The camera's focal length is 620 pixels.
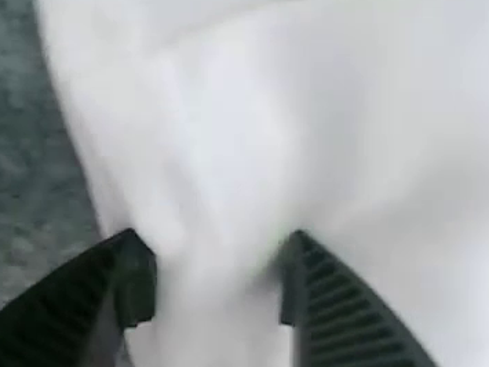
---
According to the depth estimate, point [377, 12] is 97 millimetres from the camera.
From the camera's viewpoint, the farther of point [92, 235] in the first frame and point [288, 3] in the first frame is point [92, 235] in the first frame.
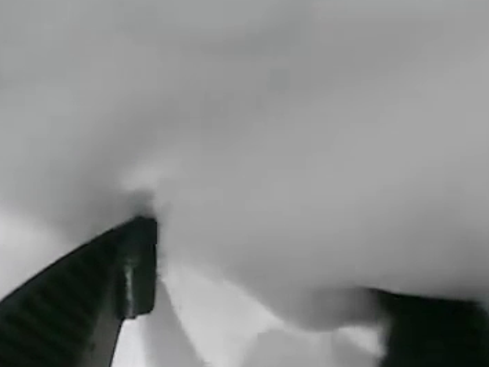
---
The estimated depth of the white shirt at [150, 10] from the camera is 95 millimetres.
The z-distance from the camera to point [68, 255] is 112 millimetres.
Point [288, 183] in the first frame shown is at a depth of 110 millimetres.
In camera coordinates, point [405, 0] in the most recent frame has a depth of 94 millimetres.
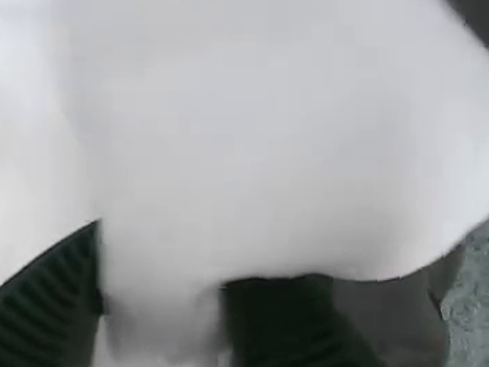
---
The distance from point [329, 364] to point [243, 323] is 16 millimetres.
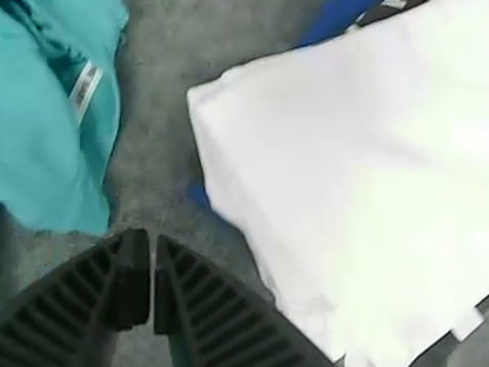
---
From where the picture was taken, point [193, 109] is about 275 millimetres away.
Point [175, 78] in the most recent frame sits 308 millimetres from the camera.
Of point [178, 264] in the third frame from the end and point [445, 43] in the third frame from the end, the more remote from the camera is point [178, 264] in the third frame from the end.
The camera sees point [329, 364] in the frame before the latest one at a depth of 94 millimetres.
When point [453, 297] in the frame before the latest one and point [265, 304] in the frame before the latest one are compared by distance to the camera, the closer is point [265, 304] in the frame before the latest one.
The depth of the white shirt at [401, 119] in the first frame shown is 107 millimetres.
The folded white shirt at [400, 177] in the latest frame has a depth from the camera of 278 millimetres.
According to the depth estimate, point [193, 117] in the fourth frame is 276 millimetres from the camera.
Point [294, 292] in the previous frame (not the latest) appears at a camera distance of 113 millimetres.
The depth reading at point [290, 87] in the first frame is 101 millimetres.
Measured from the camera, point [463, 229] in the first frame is 119 millimetres away.
